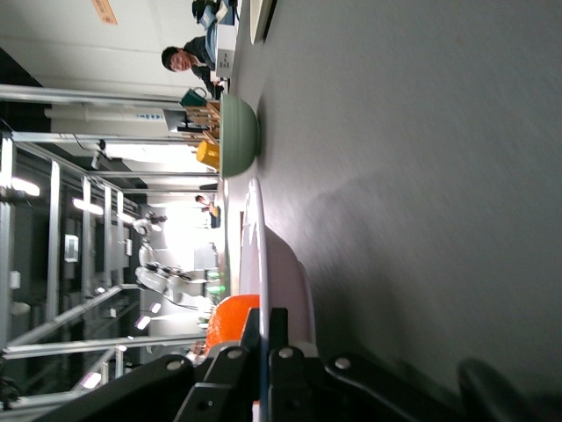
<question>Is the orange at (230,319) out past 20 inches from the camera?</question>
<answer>no</answer>
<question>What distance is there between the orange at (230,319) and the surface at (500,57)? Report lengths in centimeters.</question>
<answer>~15.4 centimeters</answer>
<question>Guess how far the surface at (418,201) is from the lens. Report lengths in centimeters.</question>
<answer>~12.1 centimeters</answer>
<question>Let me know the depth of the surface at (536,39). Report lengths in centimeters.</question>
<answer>~7.7 centimeters</answer>
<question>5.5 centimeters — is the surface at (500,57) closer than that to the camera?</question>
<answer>no</answer>
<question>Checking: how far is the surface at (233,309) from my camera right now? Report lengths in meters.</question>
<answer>~0.181 meters</answer>
